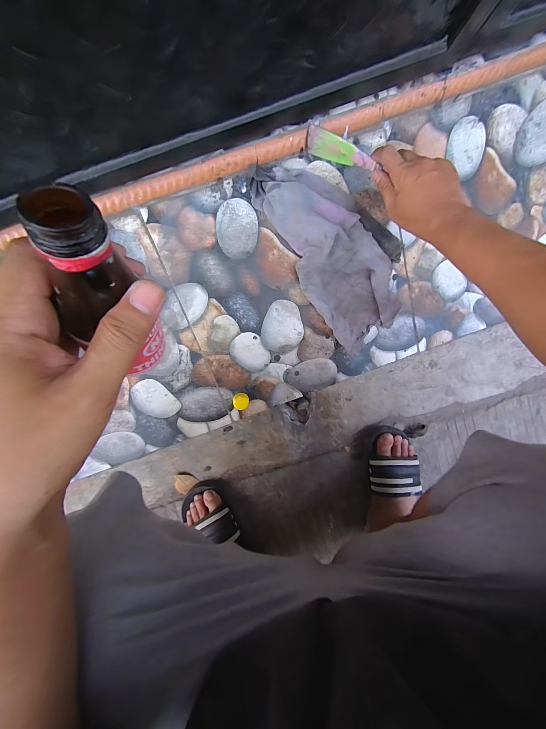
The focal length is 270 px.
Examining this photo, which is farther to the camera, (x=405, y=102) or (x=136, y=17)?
(x=405, y=102)

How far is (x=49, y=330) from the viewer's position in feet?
0.442

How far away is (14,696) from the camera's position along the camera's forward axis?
14.9 cm

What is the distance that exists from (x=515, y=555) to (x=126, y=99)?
0.536 meters

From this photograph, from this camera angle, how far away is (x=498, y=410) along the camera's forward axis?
60.2 centimetres

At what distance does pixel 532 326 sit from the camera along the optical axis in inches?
10.39

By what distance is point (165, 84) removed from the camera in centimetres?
26.2

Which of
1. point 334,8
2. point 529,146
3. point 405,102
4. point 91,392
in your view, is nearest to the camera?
point 91,392

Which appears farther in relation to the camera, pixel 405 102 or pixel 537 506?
pixel 405 102

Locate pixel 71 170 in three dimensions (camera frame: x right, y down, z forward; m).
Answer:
(-0.246, -0.236, 0.324)

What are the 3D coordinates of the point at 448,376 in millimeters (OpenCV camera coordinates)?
(373, 26, 564)

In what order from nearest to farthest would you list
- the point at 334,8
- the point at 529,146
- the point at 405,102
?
the point at 334,8
the point at 405,102
the point at 529,146

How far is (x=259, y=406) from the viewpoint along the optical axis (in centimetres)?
52.8

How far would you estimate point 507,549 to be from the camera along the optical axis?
212 mm

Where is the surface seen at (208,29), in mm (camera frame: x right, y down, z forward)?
(-56, -290, 230)

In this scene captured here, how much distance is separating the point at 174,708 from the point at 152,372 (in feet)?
1.308

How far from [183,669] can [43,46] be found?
1.760ft

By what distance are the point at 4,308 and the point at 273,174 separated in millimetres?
398

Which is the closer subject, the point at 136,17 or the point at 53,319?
the point at 53,319

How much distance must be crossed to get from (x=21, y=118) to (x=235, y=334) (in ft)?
1.096

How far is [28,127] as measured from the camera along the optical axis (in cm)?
26.3

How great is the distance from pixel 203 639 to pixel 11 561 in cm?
20.9

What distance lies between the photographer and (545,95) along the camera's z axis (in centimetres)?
43.8
